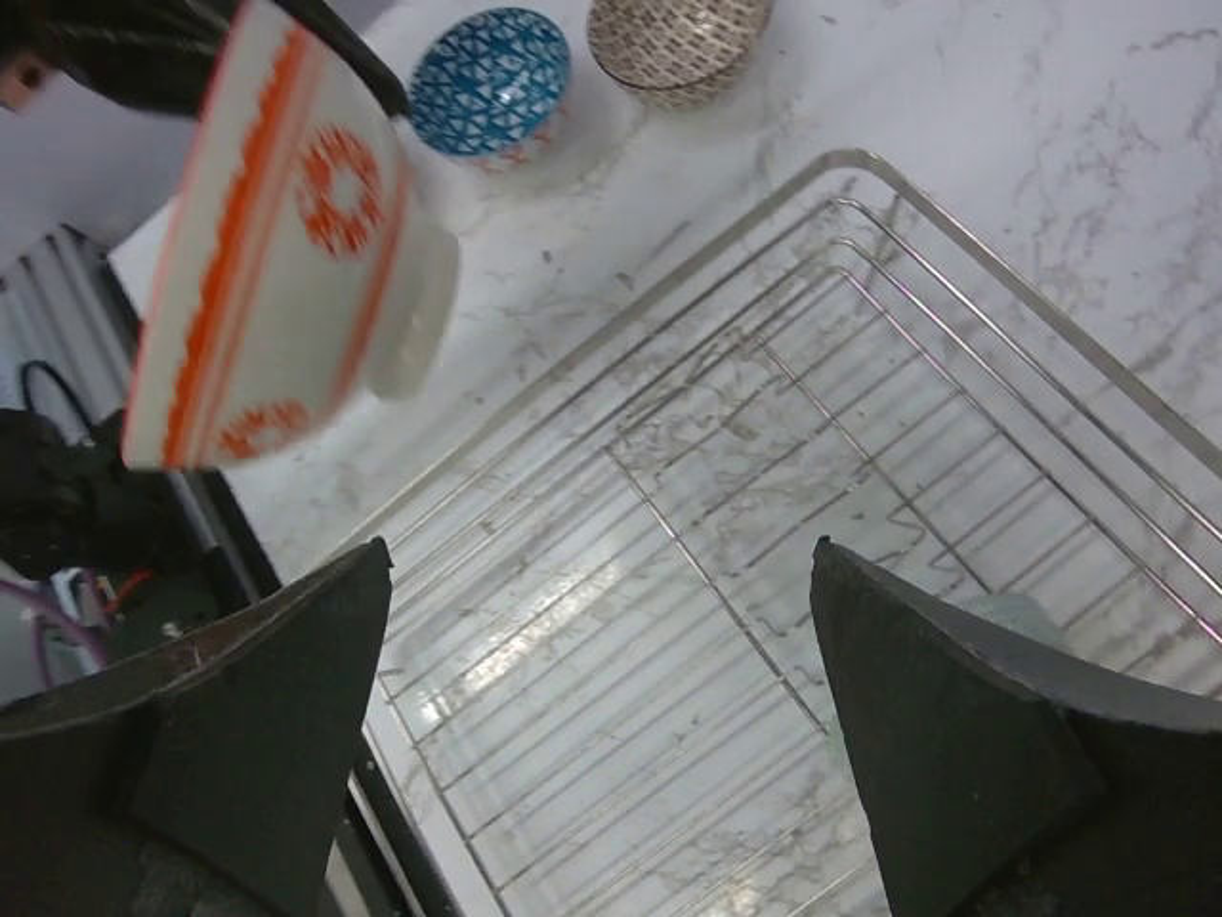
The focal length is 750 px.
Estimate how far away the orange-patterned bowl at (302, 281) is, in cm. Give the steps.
Physical span ≈ 8.6 cm
Edges: (252, 456), (364, 85)
Apparent span = √((364 - 252)² + (456 - 85)²) = 388 px
Depth = focal length · physical span / apparent span = 750 · 8.6 / 388 = 16.6 cm
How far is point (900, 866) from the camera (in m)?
0.11
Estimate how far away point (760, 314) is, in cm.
46.3
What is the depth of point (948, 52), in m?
0.47
